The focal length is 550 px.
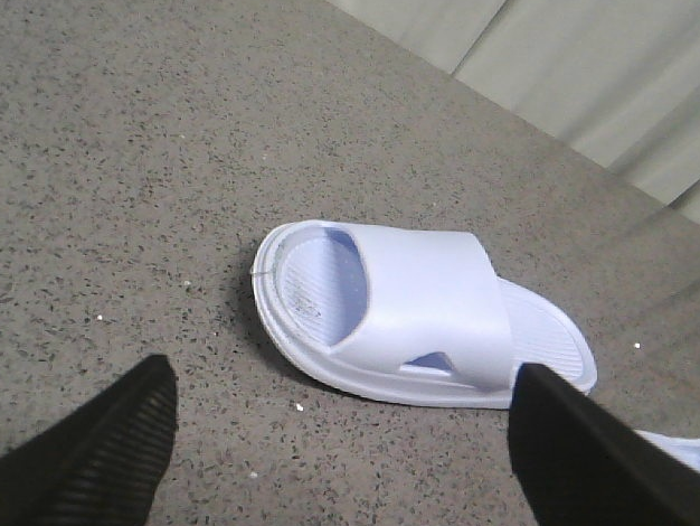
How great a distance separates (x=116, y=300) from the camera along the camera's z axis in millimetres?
236

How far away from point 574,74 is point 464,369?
0.490 metres

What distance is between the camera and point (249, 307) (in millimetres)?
273

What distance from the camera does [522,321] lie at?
0.349 m

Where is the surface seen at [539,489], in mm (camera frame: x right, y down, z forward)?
(34, 41, 102)

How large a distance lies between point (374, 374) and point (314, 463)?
0.154 ft

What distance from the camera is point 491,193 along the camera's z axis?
491mm

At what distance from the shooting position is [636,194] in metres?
0.719

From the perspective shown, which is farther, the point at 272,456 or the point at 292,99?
the point at 292,99

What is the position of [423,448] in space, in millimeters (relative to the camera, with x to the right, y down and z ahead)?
(37, 92, 281)

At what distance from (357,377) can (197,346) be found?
0.243 feet

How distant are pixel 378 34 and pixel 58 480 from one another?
566 millimetres

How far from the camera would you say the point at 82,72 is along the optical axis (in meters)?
0.302

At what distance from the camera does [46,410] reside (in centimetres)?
19.8

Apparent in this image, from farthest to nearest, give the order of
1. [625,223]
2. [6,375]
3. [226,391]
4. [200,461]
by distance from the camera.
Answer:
[625,223], [226,391], [200,461], [6,375]

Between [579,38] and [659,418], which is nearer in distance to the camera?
[659,418]

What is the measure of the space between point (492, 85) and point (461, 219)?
26.4 centimetres

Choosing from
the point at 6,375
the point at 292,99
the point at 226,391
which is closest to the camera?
the point at 6,375

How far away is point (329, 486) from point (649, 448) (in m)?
0.179

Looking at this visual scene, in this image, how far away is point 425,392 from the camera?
0.935ft

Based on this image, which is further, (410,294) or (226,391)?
(410,294)

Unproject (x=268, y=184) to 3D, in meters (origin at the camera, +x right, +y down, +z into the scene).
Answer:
(-0.049, -0.048, 0.333)

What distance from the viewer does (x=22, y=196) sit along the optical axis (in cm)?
24.0
